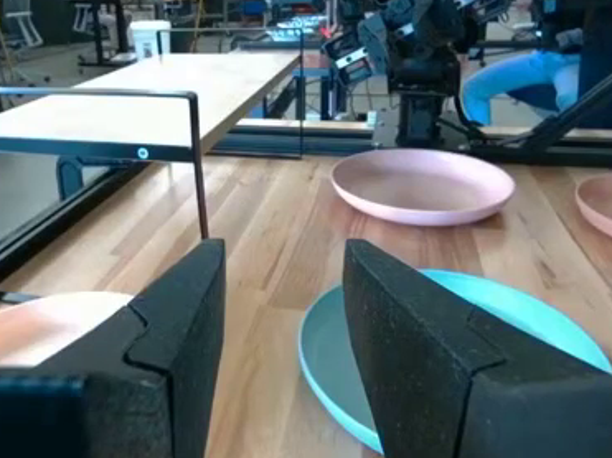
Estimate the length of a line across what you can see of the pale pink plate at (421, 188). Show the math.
Actual span ≈ 19.0 cm
Edge pixels: (335, 186), (513, 186)
Span in pixels = 513 − 335 = 178 px
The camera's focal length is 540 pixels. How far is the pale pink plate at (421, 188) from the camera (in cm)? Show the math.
Depth = focal length × actual span ÷ span in pixels = 540 × 19.0 ÷ 178 = 57.6 cm
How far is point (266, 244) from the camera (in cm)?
52.2
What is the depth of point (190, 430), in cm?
6.9
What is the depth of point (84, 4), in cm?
503.6
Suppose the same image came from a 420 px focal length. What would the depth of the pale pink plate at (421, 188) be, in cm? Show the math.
Depth = focal length × actual span ÷ span in pixels = 420 × 19.0 ÷ 178 = 44.8 cm
